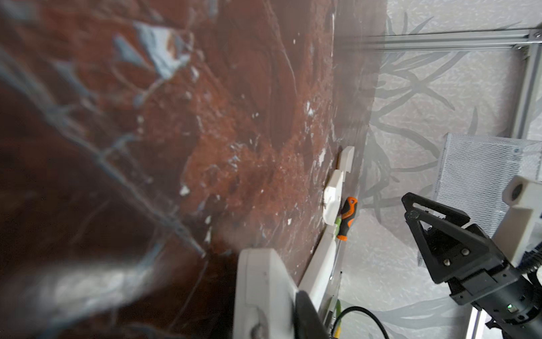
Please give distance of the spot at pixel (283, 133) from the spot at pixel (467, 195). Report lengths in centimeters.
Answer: Best guess: 75.9 centimeters.
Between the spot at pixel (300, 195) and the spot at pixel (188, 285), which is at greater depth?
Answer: The spot at pixel (300, 195) is deeper.
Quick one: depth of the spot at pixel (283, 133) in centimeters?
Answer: About 11.9 centimeters from the camera.
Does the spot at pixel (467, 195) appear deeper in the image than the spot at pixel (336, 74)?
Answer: Yes
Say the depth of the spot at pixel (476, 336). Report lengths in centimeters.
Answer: Estimated at 60.5 centimeters.
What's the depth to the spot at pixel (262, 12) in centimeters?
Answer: 8.3 centimeters from the camera.
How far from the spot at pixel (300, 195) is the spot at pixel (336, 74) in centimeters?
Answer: They're about 11.0 centimeters apart.
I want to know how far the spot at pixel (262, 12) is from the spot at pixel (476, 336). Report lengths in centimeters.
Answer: It's about 90.8 centimeters.
